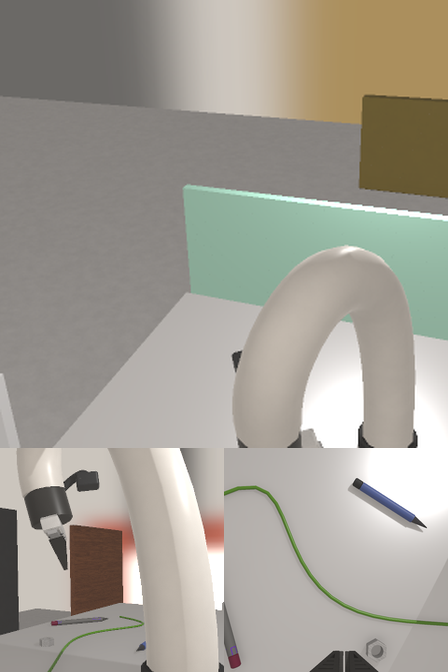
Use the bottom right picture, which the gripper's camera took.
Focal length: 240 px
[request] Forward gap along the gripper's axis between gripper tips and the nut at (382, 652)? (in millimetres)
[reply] 103 millimetres.
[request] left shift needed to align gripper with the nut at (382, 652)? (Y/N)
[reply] N
